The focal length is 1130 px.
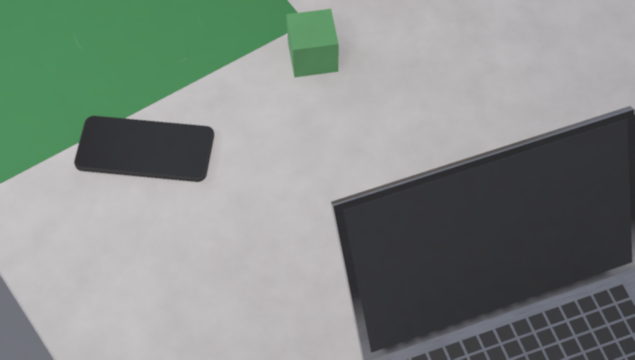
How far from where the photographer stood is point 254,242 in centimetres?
125.1

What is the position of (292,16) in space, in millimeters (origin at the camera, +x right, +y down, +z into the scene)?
(-30, -195, 1347)

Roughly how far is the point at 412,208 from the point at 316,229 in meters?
0.193

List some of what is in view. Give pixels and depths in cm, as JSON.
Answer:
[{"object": "cube", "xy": [312, 43], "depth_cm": 132.5}]

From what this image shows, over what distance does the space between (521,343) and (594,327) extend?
0.263ft

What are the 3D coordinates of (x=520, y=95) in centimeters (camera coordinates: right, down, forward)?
(24.3, -10.1, 135.0)

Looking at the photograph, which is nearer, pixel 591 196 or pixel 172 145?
pixel 591 196

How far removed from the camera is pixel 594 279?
120.6 centimetres

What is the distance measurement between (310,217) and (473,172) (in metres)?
0.240

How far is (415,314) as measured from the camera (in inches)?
45.41

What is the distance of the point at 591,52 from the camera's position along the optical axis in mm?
1382

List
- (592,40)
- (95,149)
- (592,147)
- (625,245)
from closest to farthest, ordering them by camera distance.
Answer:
(592,147) → (625,245) → (95,149) → (592,40)

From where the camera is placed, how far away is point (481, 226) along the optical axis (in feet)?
3.698

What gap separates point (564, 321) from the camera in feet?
3.887

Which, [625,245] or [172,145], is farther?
[172,145]

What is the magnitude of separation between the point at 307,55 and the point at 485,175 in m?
0.325

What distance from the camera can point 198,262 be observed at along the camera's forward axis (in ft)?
4.064

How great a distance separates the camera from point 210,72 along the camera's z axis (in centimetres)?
137.2
